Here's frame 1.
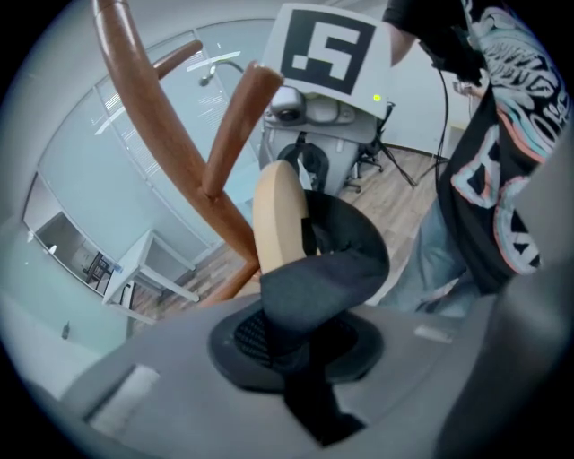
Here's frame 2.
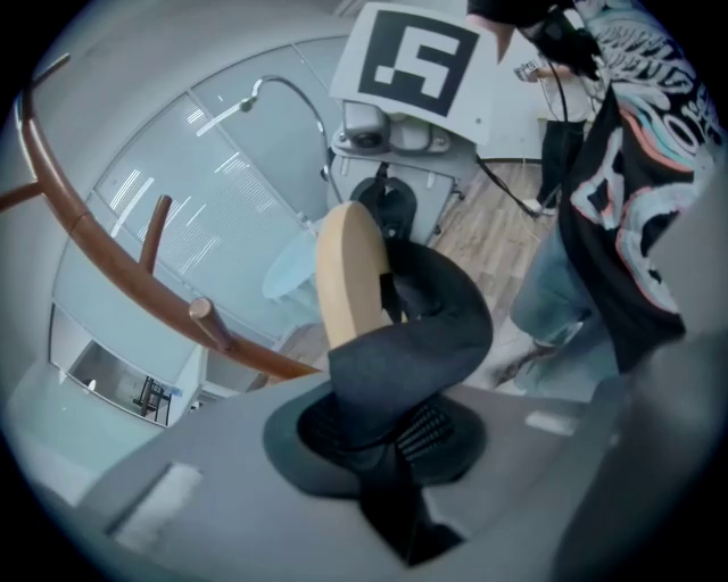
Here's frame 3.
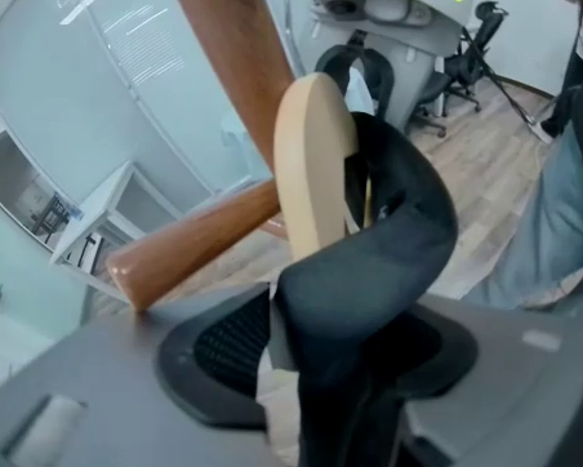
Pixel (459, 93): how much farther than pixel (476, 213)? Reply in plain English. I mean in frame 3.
1.1 feet.
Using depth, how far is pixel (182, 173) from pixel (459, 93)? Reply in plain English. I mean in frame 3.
9.0 feet
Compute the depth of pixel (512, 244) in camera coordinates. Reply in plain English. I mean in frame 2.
Around 3.6 feet.
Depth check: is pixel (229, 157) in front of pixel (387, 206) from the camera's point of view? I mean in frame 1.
Yep
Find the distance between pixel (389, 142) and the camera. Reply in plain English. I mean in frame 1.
Close to 6.8 feet.
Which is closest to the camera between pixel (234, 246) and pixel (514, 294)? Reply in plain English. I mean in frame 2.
I'd say pixel (514, 294).
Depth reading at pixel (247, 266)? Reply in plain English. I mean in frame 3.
About 4.4 feet from the camera.
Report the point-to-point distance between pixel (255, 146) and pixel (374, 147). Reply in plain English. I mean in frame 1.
It's about 5.3 feet.
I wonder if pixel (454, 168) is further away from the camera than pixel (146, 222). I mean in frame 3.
Nope
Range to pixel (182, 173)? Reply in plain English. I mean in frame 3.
5.0 feet.
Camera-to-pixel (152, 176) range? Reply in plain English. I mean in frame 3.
4.7 feet or so.
